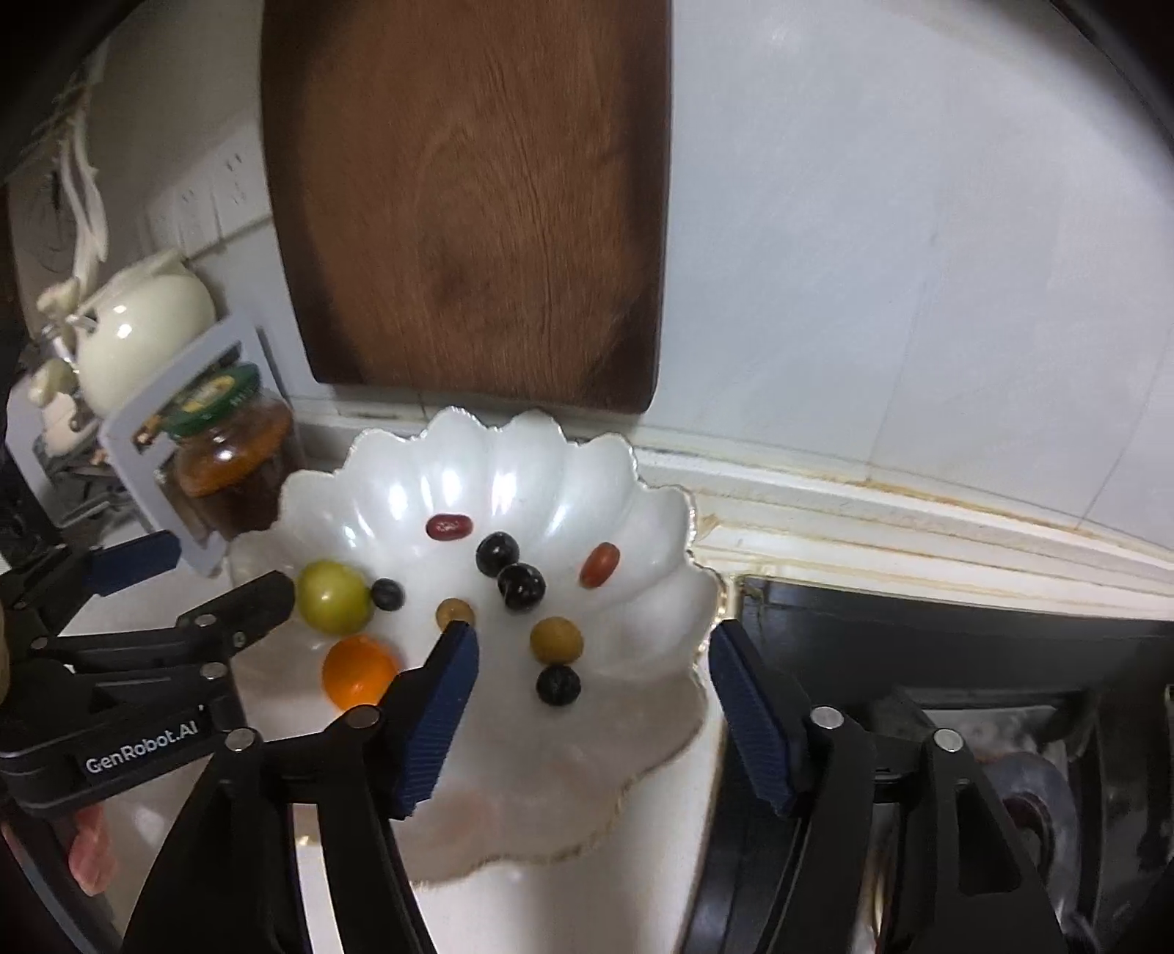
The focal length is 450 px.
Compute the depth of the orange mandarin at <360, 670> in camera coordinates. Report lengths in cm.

19.7 centimetres.

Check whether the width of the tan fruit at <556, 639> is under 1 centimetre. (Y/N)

N.

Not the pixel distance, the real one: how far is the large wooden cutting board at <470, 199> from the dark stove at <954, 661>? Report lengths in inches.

15.8 inches.

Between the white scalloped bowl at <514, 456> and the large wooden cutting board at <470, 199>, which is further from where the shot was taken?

The white scalloped bowl.

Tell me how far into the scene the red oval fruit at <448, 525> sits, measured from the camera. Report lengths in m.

0.296 metres.

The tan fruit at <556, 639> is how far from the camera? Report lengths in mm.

228 millimetres.

